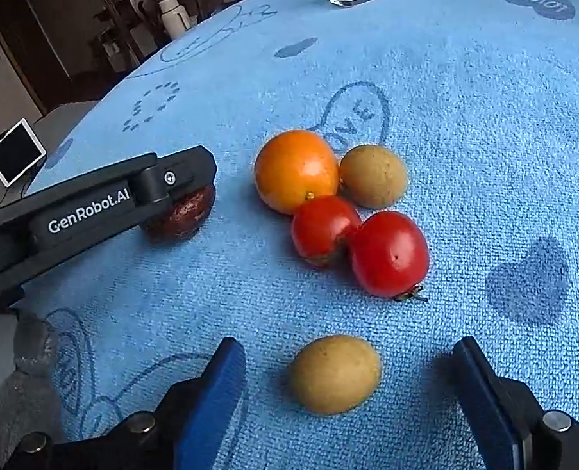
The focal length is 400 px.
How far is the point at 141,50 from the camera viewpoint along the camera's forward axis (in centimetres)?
192.6

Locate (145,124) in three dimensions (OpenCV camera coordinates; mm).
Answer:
(-115, -86, 288)

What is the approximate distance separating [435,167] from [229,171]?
110mm

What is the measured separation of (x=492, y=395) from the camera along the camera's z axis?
0.076 m

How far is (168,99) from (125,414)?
24.7cm

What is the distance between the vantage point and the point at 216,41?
1.203ft

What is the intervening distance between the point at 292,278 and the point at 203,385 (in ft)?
0.230

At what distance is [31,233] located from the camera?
85mm

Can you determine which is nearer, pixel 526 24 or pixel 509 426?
pixel 509 426

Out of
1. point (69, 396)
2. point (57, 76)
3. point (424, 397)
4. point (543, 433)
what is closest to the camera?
point (543, 433)

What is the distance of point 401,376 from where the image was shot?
0.383 ft

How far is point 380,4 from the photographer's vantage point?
0.307 metres

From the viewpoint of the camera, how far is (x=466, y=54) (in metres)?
0.212

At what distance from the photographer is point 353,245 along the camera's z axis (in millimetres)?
131

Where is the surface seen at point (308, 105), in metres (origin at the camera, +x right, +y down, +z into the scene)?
(0.010, -0.077, 0.227)

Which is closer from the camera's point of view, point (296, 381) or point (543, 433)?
point (543, 433)

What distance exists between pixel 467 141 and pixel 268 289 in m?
0.114

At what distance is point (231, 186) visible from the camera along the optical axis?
20.6 centimetres

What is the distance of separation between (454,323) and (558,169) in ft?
0.287

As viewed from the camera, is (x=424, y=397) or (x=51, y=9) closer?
(x=424, y=397)

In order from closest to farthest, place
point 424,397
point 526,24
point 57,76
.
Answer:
point 424,397 < point 526,24 < point 57,76

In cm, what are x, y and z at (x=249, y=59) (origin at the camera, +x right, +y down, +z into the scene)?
(-3.6, -14.5, 30.3)

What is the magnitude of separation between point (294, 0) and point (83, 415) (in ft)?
1.411
